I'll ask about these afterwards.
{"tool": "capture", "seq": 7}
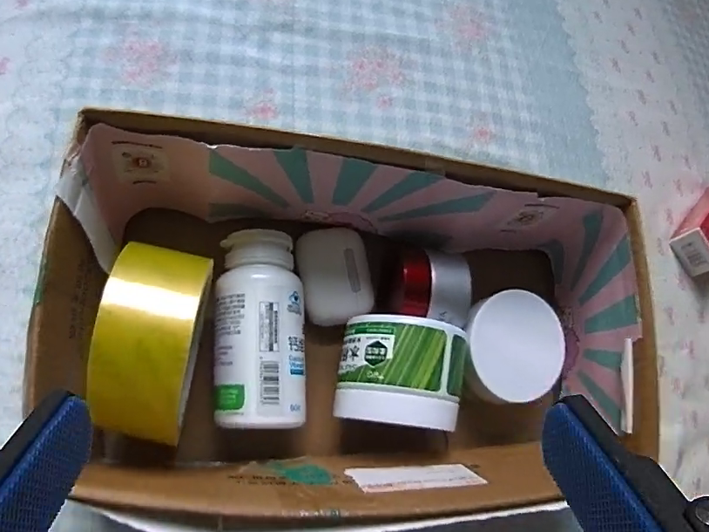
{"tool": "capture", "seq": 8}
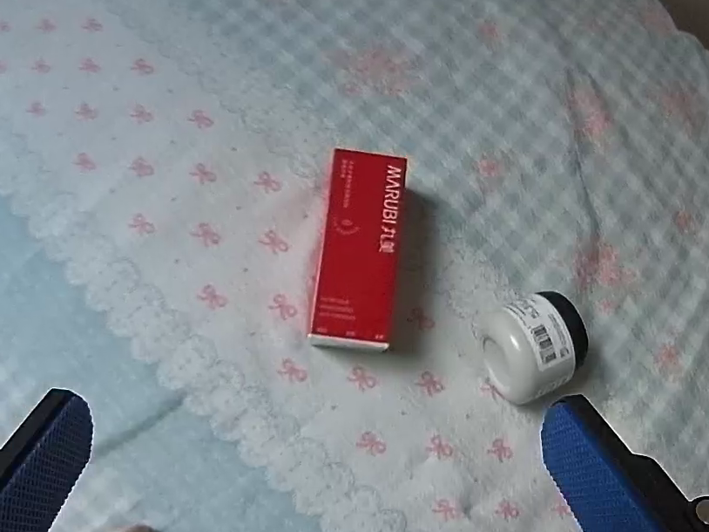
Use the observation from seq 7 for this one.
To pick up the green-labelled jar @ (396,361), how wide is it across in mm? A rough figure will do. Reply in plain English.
66 millimetres

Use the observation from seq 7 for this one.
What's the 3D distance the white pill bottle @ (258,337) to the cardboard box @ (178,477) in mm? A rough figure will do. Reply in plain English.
Roughly 81 millimetres in a straight line.

